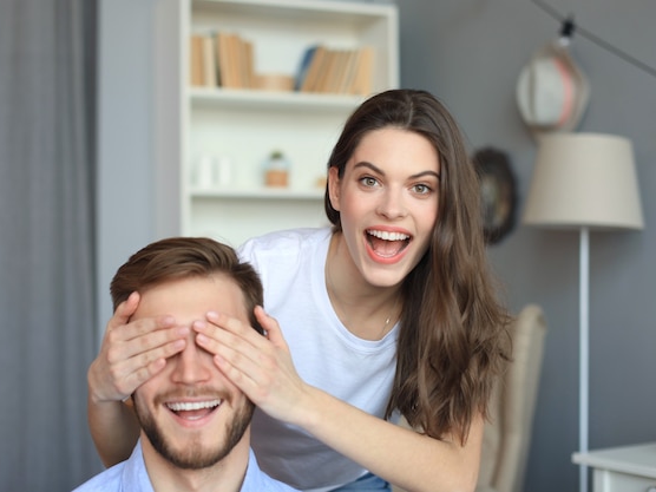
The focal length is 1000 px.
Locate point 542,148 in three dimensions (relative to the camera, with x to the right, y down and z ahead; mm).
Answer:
(634, -290, 2945)

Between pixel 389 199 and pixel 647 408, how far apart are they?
1639 mm

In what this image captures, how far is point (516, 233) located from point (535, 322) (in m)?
0.71

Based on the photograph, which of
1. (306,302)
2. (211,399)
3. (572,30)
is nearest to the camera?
(211,399)

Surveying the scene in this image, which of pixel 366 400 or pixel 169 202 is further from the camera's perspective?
pixel 169 202

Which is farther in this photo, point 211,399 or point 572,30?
point 572,30

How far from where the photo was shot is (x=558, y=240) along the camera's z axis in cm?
335

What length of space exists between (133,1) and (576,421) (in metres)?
2.48

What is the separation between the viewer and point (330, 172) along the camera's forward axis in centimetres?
191

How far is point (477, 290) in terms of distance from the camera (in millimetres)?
1837

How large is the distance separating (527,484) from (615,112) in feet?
4.41

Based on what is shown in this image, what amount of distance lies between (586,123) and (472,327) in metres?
1.60

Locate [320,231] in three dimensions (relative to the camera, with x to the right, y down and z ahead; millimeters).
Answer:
(-15, -29, 2008)

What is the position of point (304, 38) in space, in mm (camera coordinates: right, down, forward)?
(-101, -911, 4363)

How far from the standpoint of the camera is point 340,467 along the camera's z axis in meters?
2.03

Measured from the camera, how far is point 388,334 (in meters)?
1.92

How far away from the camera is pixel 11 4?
3.43 m

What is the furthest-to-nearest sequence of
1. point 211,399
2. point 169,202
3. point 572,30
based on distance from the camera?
point 169,202 > point 572,30 > point 211,399

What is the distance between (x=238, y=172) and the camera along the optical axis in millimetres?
4211

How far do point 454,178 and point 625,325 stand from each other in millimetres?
1537

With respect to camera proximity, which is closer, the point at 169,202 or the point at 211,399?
the point at 211,399

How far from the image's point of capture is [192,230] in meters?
4.14

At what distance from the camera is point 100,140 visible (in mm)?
4109
